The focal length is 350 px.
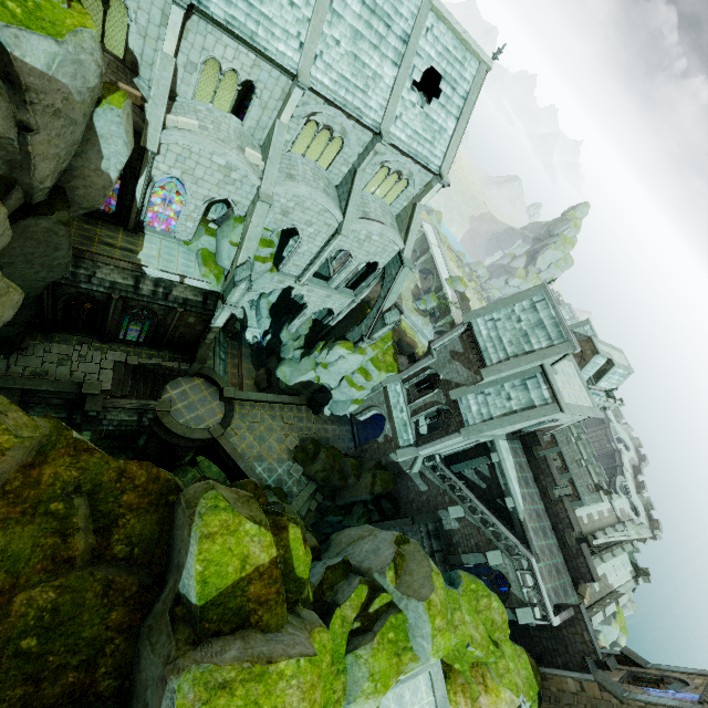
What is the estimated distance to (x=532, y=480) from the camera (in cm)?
2869

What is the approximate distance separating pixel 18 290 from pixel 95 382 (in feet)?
43.3

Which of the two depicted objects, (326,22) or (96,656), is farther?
(326,22)

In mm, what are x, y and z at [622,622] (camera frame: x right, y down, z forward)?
(43811, 43811, 57812)

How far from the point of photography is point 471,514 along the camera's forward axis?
2600 cm

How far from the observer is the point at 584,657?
21.6m

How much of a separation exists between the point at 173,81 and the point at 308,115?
7214mm

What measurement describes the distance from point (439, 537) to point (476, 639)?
8.89 m

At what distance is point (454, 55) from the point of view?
2309cm

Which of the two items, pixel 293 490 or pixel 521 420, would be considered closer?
pixel 521 420

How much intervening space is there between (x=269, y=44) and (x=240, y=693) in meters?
25.0

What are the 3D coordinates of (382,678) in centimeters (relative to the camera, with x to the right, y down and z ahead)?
(105, 1210, 1320)

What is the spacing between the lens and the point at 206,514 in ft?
31.6

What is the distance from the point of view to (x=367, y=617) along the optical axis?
14.5 m

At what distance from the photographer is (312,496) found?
30.9 meters

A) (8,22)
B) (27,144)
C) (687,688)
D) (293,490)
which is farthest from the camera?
(293,490)

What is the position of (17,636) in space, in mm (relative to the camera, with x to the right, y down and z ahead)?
(-7300, 6126, 7672)

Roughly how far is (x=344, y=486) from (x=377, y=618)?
54.3 feet

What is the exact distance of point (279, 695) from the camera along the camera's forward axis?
23.5 ft

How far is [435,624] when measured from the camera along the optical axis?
14.2 m

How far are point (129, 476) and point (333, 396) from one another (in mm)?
23390

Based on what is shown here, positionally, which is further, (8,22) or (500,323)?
(500,323)

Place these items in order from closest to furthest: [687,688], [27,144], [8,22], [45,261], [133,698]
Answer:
[133,698] → [8,22] → [27,144] → [45,261] → [687,688]
